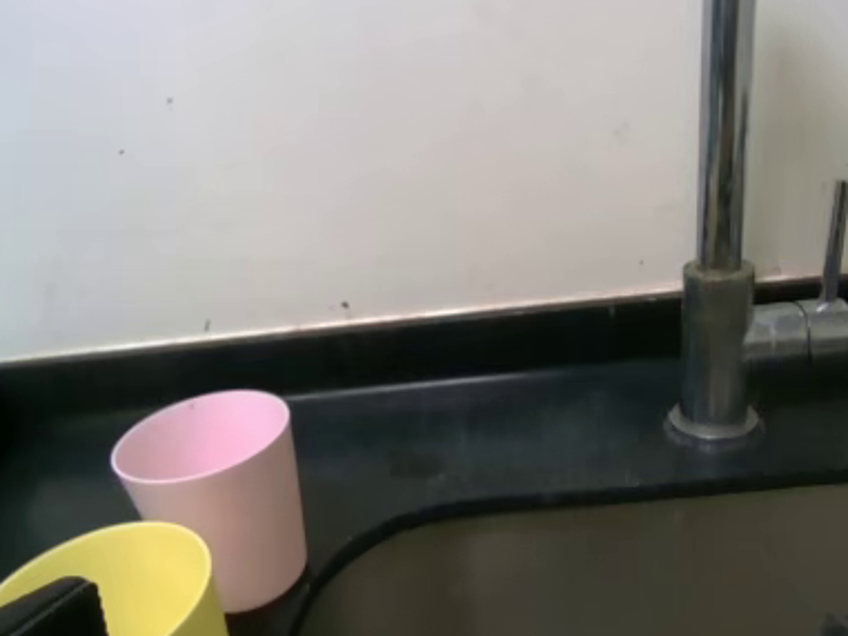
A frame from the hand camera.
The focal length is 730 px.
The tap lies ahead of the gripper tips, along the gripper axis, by 27.3 centimeters.
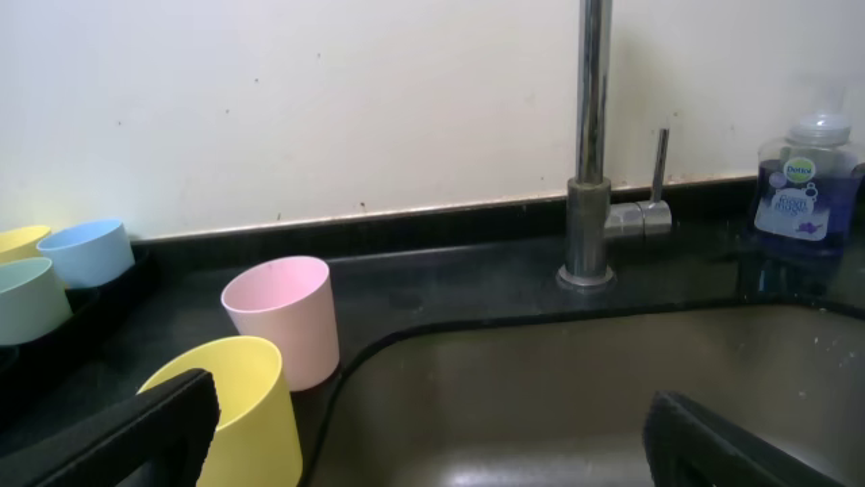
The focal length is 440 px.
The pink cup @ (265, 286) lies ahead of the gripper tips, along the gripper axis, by 19.5 centimeters.
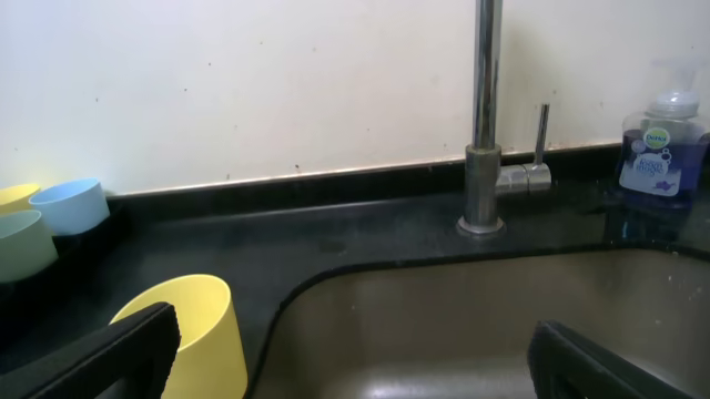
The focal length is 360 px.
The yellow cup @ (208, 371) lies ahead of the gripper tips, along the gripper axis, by 4.9 centimeters.
